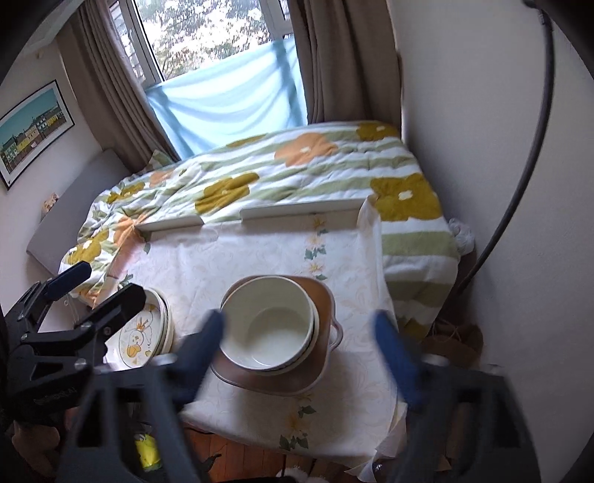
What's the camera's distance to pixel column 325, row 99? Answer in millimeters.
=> 1062 mm
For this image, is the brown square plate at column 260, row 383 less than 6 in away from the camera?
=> no
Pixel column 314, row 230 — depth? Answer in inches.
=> 16.0 in
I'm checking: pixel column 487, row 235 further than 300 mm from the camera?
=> yes
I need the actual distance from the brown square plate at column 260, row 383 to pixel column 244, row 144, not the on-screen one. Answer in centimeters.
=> 121.3 cm
